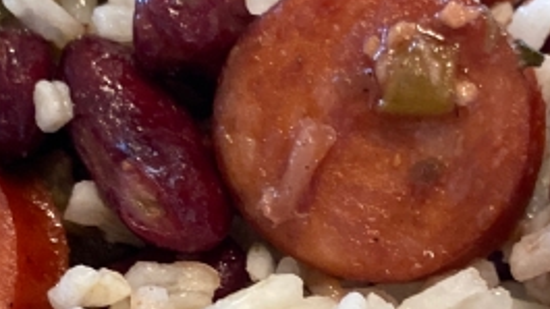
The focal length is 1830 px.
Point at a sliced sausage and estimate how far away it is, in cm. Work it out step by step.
Pixel: (364, 148)
Endpoints: (223, 73), (534, 181)
Size in pixels = √((534 − 223)² + (181 − 73)²) = 329 px
Actual size ≈ 2.3 cm
Distance = focal length × actual size ÷ size in pixels = 1830 × 2.3 ÷ 329 = 12.8 cm
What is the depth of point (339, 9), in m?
0.127
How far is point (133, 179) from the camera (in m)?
0.125
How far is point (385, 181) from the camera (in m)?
0.128
